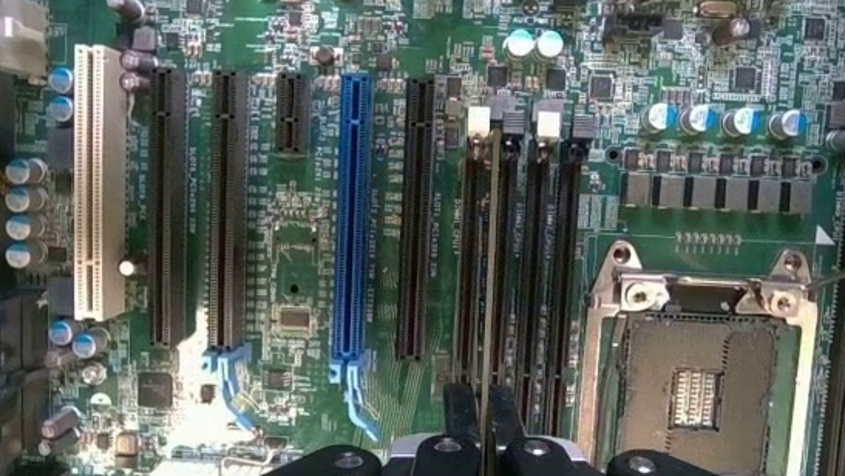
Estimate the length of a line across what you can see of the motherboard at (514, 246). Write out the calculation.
Real size ≈ 26.1 cm
Endpoints: (47, 246), (839, 246)
Apparent size = 839 - 47 = 792 px
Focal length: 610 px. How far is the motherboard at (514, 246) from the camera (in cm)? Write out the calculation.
Distance = focal length * real size / apparent size = 610 * 26.1 / 792 = 20.1 cm
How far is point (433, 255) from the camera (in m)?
0.199
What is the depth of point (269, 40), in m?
0.195
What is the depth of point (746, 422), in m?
0.201
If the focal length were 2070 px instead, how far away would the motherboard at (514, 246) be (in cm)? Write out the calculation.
Distance = focal length * real size / apparent size = 2070 * 26.1 / 792 = 68.2 cm
